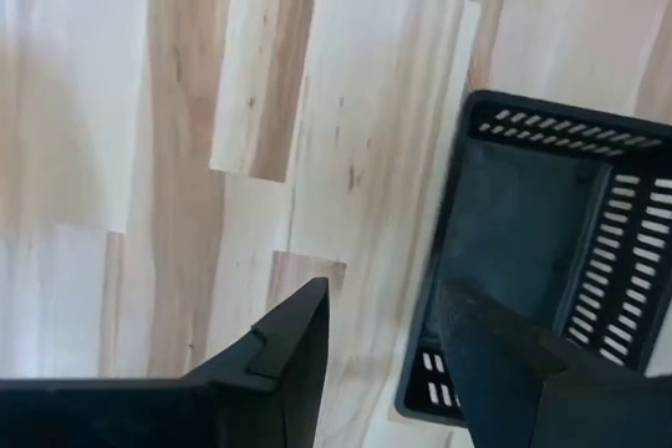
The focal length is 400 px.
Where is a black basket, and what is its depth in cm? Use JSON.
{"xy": [617, 169], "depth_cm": 21.6}
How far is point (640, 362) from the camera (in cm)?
18.8
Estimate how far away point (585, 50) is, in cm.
21.4
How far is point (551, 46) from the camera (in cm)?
21.4
